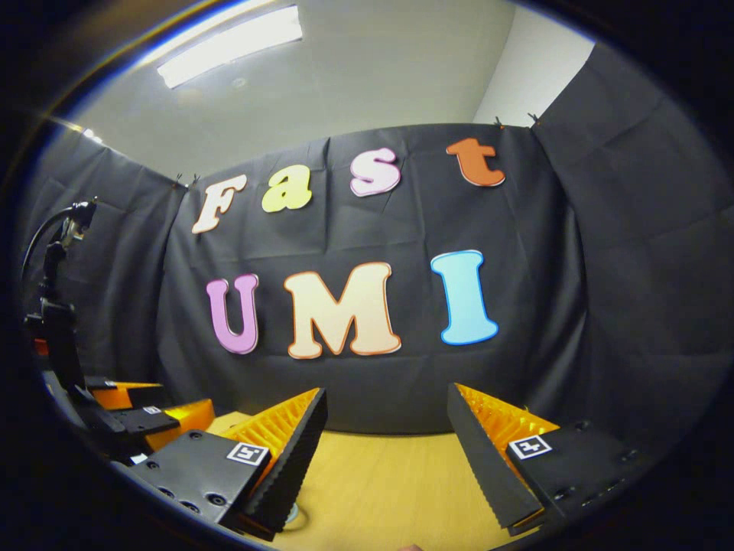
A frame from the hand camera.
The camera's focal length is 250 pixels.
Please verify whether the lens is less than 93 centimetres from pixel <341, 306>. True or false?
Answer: True
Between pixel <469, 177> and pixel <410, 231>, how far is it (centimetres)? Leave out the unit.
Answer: 33.8
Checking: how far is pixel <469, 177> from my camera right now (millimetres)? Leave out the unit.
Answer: 762
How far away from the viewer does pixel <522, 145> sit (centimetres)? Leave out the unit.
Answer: 75.4
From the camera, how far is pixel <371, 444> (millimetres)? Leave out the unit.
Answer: 574
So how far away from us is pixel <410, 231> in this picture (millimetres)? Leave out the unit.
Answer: 749
